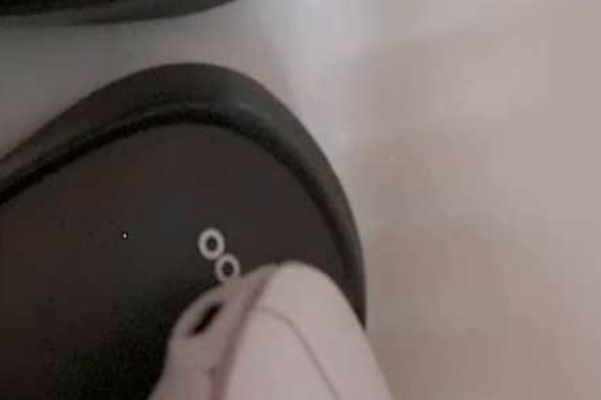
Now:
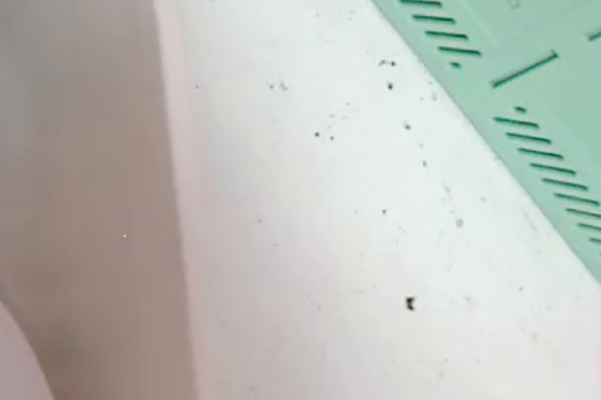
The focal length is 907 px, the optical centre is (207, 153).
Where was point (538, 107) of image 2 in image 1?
out of view
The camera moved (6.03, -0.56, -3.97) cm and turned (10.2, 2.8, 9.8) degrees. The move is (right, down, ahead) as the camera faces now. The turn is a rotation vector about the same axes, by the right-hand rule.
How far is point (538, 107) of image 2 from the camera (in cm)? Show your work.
Match in image 1: out of view, so can't triangulate
Depth ≈ 28.2 cm
